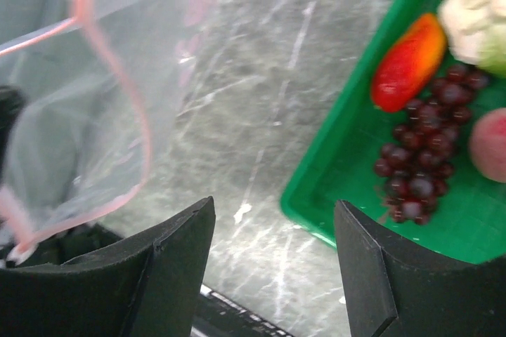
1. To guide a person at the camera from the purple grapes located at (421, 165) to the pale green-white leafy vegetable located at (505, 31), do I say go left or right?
Right
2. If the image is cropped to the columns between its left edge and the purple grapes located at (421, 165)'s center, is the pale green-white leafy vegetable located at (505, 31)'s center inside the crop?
No
